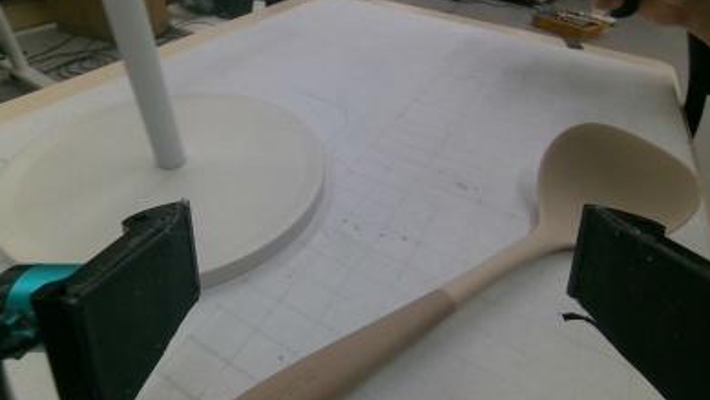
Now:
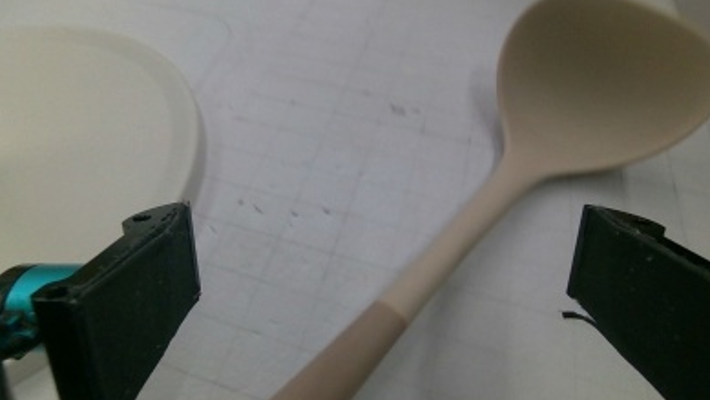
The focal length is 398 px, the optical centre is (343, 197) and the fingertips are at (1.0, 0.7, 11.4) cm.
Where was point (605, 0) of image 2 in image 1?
[616, 132]
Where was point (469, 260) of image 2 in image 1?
[503, 287]
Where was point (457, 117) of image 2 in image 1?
[505, 198]
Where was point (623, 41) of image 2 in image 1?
[629, 160]
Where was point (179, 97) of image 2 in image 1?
[313, 149]
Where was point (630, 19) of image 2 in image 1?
[634, 146]
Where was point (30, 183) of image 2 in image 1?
[214, 180]
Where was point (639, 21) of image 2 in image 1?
[641, 148]
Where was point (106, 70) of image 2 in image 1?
[267, 124]
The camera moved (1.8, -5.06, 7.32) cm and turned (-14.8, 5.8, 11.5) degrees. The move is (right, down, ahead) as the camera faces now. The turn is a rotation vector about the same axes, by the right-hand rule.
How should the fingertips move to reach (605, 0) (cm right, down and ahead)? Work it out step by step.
In image 1: (616, 132)
Lens distortion: small
Corrected for the turn = (616, 132) rotated by (14.8, -5.8, -11.5) degrees = (554, -25)
Parallax in x = 554 − 605 = -51 px
Pixels from centre = 554 − 343 = 211 px
Depth = (focal length × move right − pixels from centre × move ahead) ÷ parallax = (398 × 1.8 − 211 × 7.32) ÷ (-51) = (716.4 − 1544.52) ÷ (-51) = -828.12 ÷ (-51) = 16.2 cm
Right of the camera ≈ 10.8 cm
Down from the camera ≈ -8.1 cm
Offset = (right, down, depth) − fingertips = (10.8, -8.1, 16.2) − (1.0, 0.7, 11.4) = (9.8, -8.8, 4.8) cm
Between the fingers? no
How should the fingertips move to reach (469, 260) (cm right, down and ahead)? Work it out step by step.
In image 1: (503, 287)
Lens distortion: small
Corrected for the turn = (503, 287) rotated by (14.8, -5.8, -11.5) degrees = (460, 154)
Parallax in y = 154 − 260 = -106 px
Pixels from centre = 154 − 197 = -43 px
Depth = (focal length × move down − pixels from centre × move ahead) ÷ parallax = (398 × (-5.06) − (-43) × 7.32) ÷ (-106) = (-2013.88 − (-314.76)) ÷ (-106) = -1699.12 ÷ (-106) = 16.0 cm
Right of the camera = (x − centre x) × depth ÷ focal length = (469 − 343) × 16.0 ÷ 398 = 5.1 cm
Down from the camera = (y − centre y) × depth ÷ focal length = (260 − 197) × 16.0 ÷ 398 = 2.5 cm
Offset = (right, down, depth) − fingertips = (5.1, 2.5, 16.0) − (1.0, 0.7, 11.4) = (4.1, 1.8, 4.6) cm
Between the fingers? no
